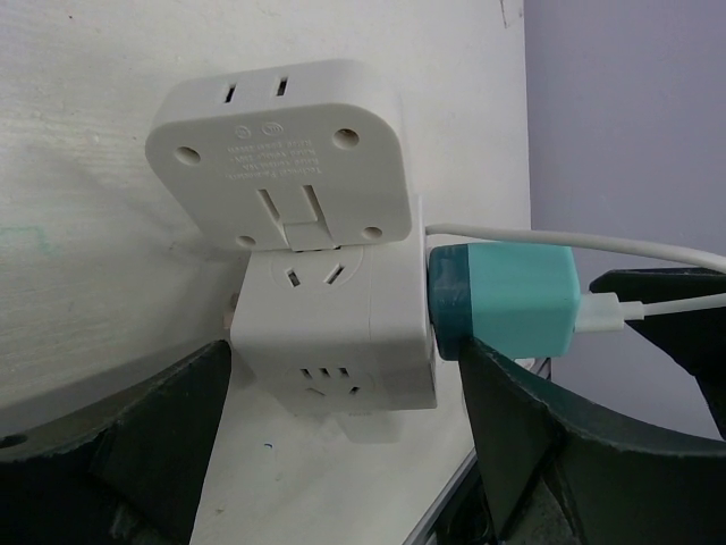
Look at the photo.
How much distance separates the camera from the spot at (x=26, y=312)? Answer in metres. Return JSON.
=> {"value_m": 0.119}
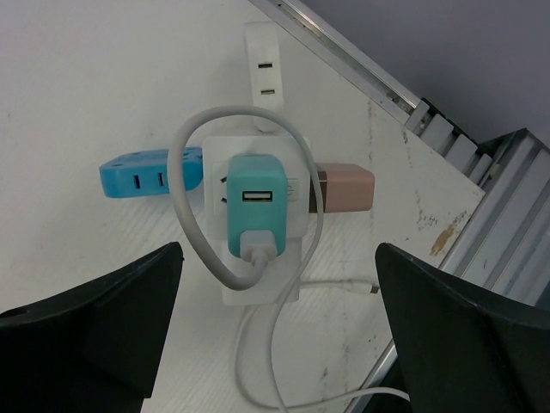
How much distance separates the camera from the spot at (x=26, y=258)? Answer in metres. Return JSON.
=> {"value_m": 0.234}
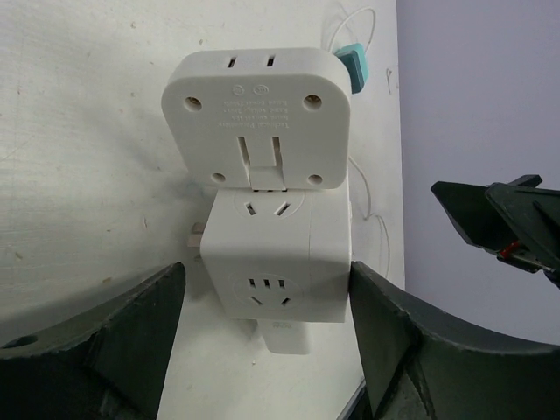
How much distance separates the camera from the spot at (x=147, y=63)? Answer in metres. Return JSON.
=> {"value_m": 0.156}
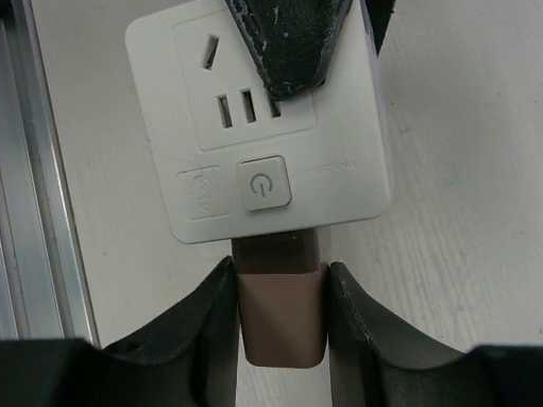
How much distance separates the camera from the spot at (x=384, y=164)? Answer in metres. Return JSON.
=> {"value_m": 0.093}
